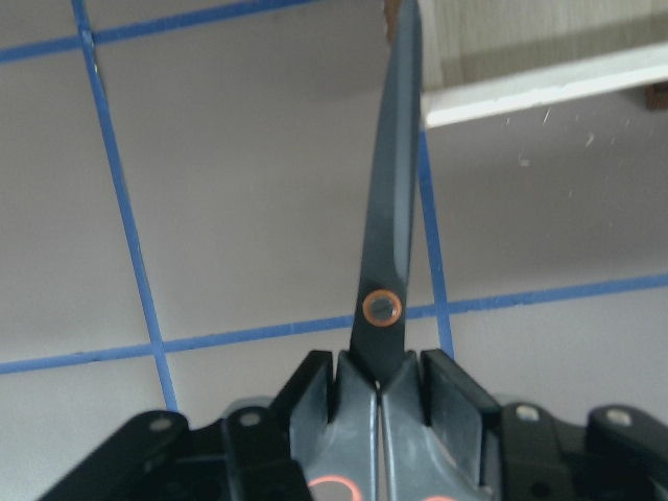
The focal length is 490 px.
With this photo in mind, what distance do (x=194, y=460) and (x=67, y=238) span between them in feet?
1.18

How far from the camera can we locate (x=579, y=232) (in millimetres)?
365

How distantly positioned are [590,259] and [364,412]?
0.30m

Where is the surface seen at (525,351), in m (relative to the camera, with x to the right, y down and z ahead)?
(0.144, 0.080, 0.384)

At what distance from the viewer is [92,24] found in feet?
1.20

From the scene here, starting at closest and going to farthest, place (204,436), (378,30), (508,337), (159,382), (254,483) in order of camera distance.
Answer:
(254,483), (204,436), (378,30), (508,337), (159,382)

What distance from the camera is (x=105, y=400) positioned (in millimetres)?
421

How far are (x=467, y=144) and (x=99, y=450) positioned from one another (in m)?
0.32

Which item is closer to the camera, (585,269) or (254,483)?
(254,483)

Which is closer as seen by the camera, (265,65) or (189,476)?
(189,476)

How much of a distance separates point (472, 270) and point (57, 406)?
373mm

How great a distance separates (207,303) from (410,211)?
0.30 m

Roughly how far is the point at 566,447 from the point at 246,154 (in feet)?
1.04

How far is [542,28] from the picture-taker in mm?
234

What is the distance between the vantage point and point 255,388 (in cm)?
40.8

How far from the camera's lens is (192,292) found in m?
0.40

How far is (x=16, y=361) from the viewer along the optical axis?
0.42 m

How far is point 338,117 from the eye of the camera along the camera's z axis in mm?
364

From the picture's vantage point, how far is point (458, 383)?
12.0 centimetres

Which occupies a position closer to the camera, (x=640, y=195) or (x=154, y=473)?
(x=154, y=473)

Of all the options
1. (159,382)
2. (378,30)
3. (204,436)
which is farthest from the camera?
(159,382)

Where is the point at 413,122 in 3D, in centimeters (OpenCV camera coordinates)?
(2.0, -3.5, 13.4)

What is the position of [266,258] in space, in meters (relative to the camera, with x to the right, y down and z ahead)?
(-0.060, 0.007, 0.388)
